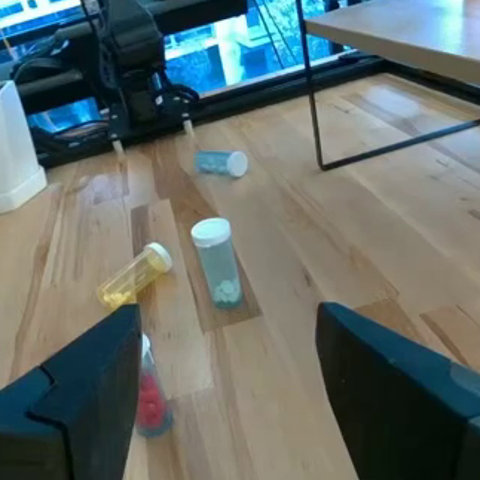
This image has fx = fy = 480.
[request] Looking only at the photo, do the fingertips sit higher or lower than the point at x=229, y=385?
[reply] Higher
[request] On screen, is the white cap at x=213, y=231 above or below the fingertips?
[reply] Above
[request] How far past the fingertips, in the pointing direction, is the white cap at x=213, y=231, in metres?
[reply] About 0.205 m
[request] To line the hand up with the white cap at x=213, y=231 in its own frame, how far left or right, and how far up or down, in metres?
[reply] Right: 0.003 m, then down: 0.052 m
